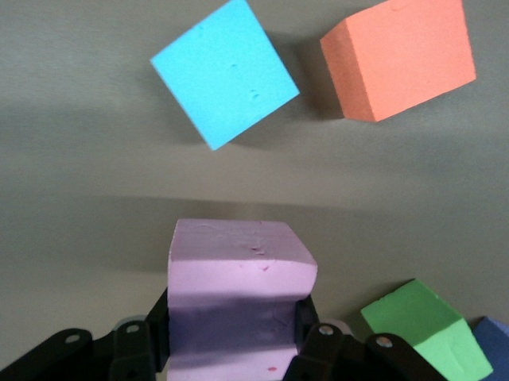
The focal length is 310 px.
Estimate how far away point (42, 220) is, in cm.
24.7
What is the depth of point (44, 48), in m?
0.214
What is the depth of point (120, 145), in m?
0.235
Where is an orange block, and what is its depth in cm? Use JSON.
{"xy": [400, 53], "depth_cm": 17.1}
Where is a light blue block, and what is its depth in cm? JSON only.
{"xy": [223, 71], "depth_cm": 16.8}
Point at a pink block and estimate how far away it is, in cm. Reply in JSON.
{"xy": [239, 274], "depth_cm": 12.7}
